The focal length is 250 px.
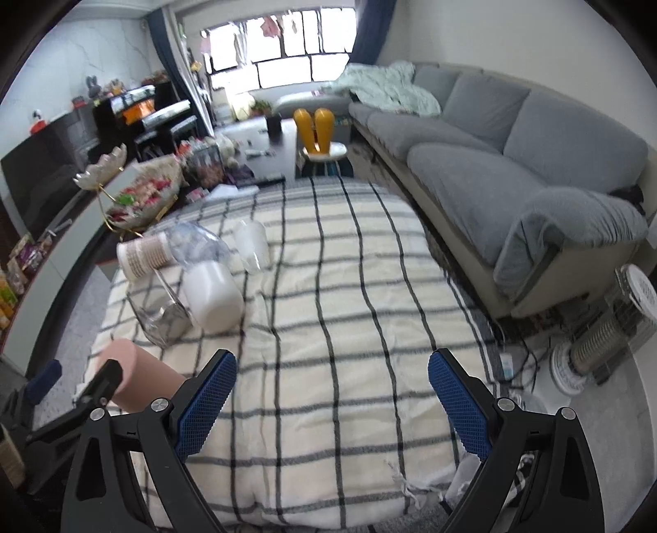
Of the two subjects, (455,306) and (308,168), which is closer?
(455,306)

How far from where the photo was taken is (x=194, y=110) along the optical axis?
2.284m

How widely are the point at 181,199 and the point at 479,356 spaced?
0.917 metres

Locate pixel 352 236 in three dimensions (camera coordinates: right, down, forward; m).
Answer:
(0.031, -0.073, 0.398)

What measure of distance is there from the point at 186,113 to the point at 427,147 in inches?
115.27

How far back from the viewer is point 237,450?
0.196 m

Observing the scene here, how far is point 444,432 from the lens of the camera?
7.87 inches

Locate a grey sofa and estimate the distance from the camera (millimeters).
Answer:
(513, 164), 872 millimeters

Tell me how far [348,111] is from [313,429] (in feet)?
8.105

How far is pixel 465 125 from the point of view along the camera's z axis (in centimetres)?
123.0

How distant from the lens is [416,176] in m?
1.007

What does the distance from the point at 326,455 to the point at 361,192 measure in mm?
454

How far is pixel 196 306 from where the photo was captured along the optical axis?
0.260 m

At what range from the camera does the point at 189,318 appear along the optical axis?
0.938 ft

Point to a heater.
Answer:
[608,332]

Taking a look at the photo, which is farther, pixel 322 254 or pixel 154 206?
pixel 154 206

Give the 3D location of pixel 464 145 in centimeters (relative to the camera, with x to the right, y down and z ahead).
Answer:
(68.3, -70.9, 104.6)

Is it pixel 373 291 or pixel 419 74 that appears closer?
pixel 373 291

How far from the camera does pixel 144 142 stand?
1.639 m
